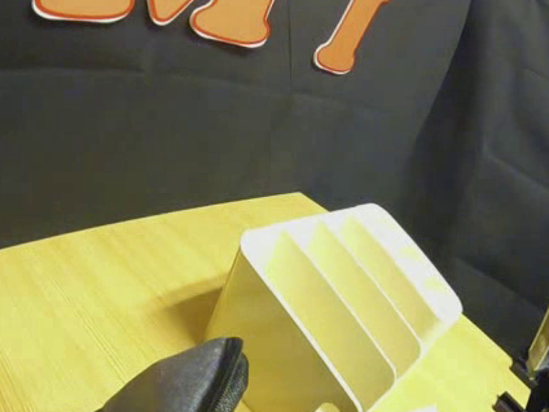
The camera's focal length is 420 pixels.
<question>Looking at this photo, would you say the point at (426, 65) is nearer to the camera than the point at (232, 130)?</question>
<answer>No</answer>
